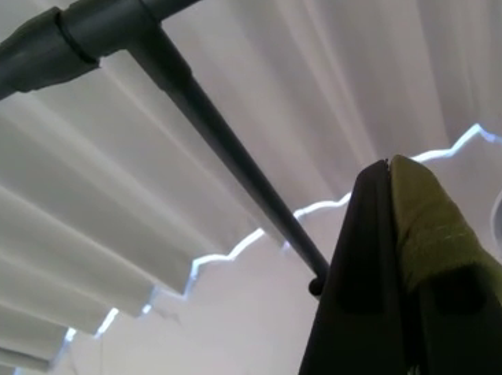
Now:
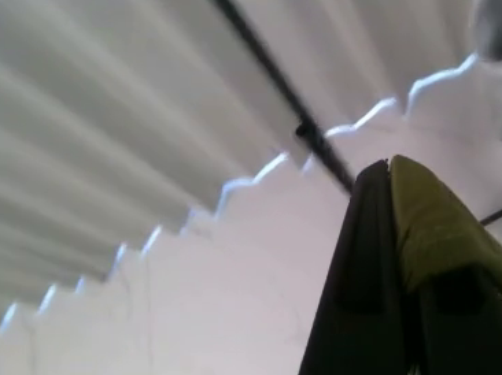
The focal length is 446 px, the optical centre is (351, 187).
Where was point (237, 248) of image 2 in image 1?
[207, 337]
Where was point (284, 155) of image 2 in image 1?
[262, 230]
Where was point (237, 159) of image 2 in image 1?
[211, 235]
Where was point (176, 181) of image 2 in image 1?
[140, 261]
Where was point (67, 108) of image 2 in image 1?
[19, 189]
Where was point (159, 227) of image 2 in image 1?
[116, 311]
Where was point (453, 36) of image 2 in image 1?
[447, 118]
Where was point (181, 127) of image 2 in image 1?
[151, 206]
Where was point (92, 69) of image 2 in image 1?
[53, 147]
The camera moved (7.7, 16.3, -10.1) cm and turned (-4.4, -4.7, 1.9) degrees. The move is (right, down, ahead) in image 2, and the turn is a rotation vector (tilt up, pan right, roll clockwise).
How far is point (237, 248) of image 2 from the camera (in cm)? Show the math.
Match in image 1: (207, 337)
Lens distortion: small
With the camera's turn undone = (207, 337) rotated by (4.4, 4.7, -1.9) degrees = (253, 301)
Shift in y = 301 - 248 = 53 px
Pixels from centre = 301 - 187 = 114 px
Depth = (focal length * move down - pixels from centre * move ahead) / shift = (446 * 16.3 - 114 * (-10.1)) / 53 = (7269.8 - (-1151.4)) / 53 = 8421.2 / 53 = 158.9 cm
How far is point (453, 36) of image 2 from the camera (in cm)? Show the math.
Match in image 1: (447, 118)
Lens distortion: small
With the camera's turn undone = (447, 118) rotated by (4.4, 4.7, -1.9) degrees = (485, 77)
Shift in y = 77 - 36 = 41 px
Pixels from centre = 77 - 187 = -110 px
Depth = (focal length * move down - pixels from centre * move ahead) / shift = (446 * 16.3 - (-110) * (-10.1)) / 41 = (7269.8 - 1111) / 41 = 6158.8 / 41 = 150.2 cm
